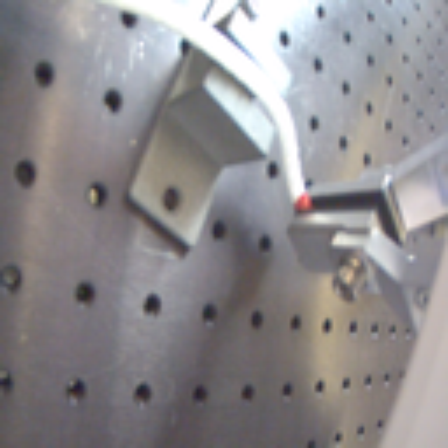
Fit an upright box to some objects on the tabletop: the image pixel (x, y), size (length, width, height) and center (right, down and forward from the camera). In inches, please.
- gray metal bracket: [208, 124], [1.8, 1.1, 1.1], [-0.3, -0.8, 4.9] in

